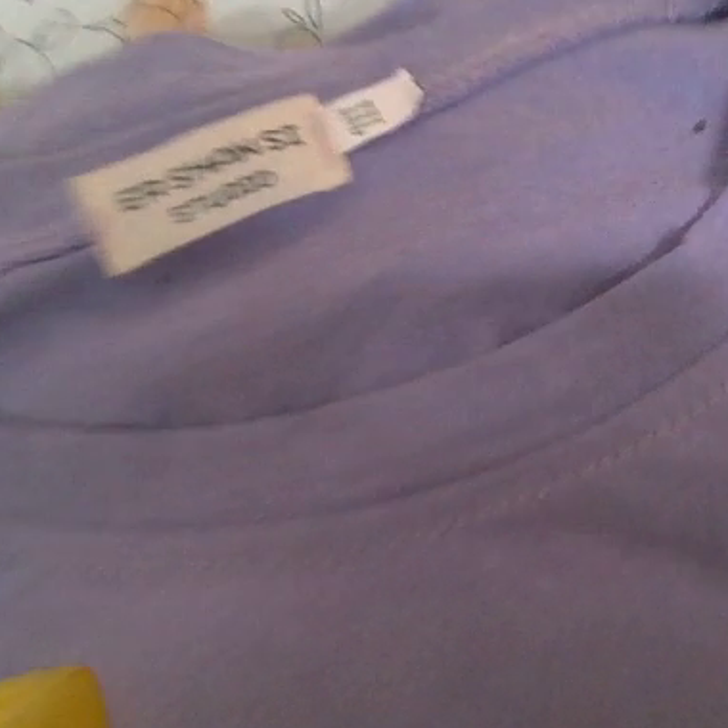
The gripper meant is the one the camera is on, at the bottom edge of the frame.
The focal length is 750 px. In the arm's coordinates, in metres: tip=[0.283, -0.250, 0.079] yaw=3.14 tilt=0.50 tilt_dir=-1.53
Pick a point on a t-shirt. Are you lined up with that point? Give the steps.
T-shirt: pixel (458, 525)
Where the gripper would land: (449, 669)
Error right in the picture ≈ 0.002 m
Error up in the picture ≈ 0.020 m
Picture right, in the arm's axes = (cos(yaw), sin(yaw)) = (cos(3.14), sin(3.14)) = (-1.000, 0.002)
Picture up, in the arm's axes = (-sin(yaw), cos(yaw)) = (-0.002, -1.000)
Move = error right * picture right + error up * picture up = 0.002 * (-1.000, 0.002) + 0.020 * (-0.002, -1.000) = (-0.002, -0.020) m
New position = tip + move = (0.283, -0.250) + (-0.002, -0.020) = (0.281, -0.270) m
Length of the move = sqrt((-0.002)^2 + (-0.020)^2) = 0.02010 m
Lined up (within 0.02 m)? 0.02010 >= 0.02, so no
